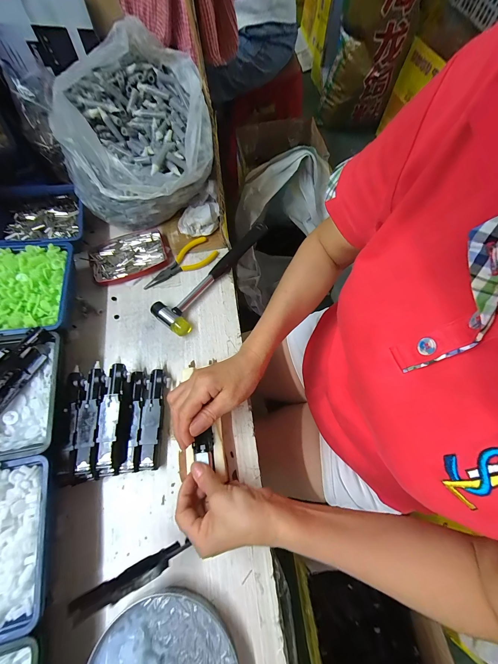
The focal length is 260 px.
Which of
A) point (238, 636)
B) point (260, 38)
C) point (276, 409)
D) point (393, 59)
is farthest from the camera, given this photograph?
point (393, 59)

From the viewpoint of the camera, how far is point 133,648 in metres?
0.251

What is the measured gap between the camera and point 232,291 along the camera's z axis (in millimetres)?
409

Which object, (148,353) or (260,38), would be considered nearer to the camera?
(148,353)

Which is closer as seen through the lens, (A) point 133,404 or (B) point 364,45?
(A) point 133,404

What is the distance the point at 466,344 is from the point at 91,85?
56.1cm

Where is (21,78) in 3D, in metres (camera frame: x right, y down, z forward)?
(-0.372, -0.414, 0.423)

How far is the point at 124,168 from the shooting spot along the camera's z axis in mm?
350

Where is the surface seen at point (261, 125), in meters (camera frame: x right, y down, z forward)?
(0.045, -0.772, 0.969)

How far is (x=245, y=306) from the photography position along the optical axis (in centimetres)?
73.3

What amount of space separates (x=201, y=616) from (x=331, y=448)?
0.254 meters

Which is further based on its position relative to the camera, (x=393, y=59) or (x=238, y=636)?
(x=393, y=59)

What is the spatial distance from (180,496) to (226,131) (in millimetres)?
1350

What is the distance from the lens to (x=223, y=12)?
0.361 meters

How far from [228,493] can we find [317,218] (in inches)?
25.75

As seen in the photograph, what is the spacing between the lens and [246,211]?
0.602 metres

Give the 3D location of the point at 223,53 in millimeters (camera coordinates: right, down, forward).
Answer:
(-39, -427, 398)

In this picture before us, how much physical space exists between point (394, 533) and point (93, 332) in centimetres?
43.6

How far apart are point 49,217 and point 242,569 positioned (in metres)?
0.570

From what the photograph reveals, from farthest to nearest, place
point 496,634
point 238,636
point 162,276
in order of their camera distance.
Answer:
point 162,276
point 238,636
point 496,634

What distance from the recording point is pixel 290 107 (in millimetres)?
1161

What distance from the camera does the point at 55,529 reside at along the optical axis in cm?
29.4

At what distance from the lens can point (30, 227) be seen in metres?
0.418
